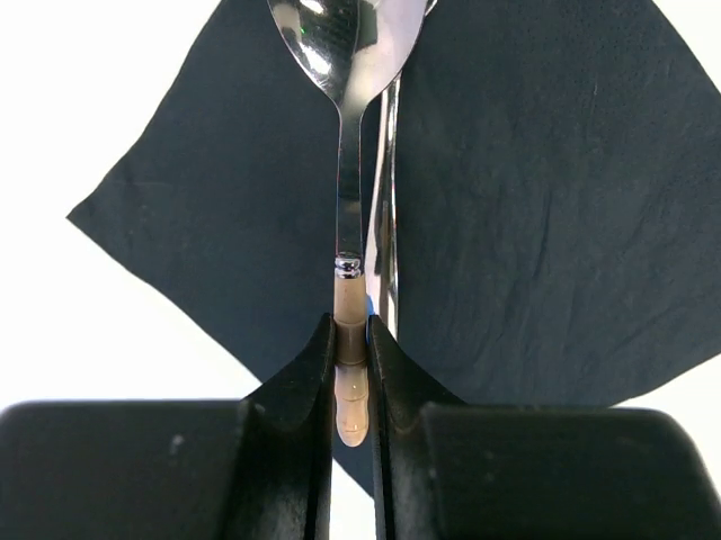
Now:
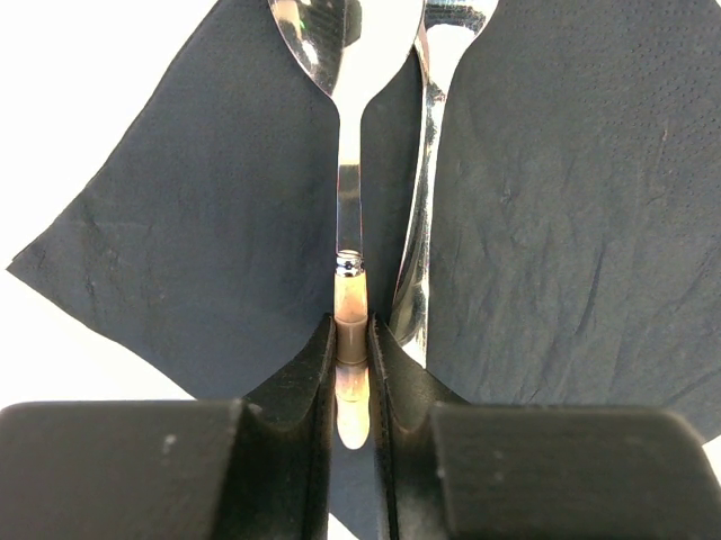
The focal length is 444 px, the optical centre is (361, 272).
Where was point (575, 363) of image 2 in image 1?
[533, 307]
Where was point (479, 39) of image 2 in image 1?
[431, 13]
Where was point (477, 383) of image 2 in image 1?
[447, 325]
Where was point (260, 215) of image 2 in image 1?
[261, 173]
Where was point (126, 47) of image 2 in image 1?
[159, 37]
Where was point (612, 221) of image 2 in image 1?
[556, 170]
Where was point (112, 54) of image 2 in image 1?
[148, 43]
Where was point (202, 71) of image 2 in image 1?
[214, 53]
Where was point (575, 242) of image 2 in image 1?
[524, 191]
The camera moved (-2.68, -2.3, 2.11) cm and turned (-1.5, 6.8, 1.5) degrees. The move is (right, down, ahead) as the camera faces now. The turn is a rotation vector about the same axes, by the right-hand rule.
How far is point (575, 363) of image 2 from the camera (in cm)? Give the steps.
In image 1: (533, 307)
Lens distortion: small
With the camera's turn undone = (533, 307) rotated by (1.5, -6.8, -1.5) degrees = (475, 291)
Shift in x = 475 − 575 = -100 px
Pixels from centre = 475 − 361 = 114 px
Depth = (focal length × move right − pixels from centre × move ahead) ÷ shift = (444 × (-2.68) − 114 × 2.11) ÷ (-100) = (-1189.92 − 240.54) ÷ (-100) = -1430.46 ÷ (-100) = 14.3 cm
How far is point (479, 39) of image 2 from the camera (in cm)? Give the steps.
In image 1: (431, 13)
Lens distortion: small
With the camera's turn undone = (431, 13) rotated by (1.5, -6.8, -1.5) degrees = (371, -1)
Shift in x = 371 − 479 = -108 px
Pixels from centre = 371 − 361 = 10 px
Depth = (focal length × move right − pixels from centre × move ahead) ÷ shift = (444 × (-2.68) − 10 × 2.11) ÷ (-108) = (-1189.92 − 21.1) ÷ (-108) = -1211.02 ÷ (-108) = 11.2 cm
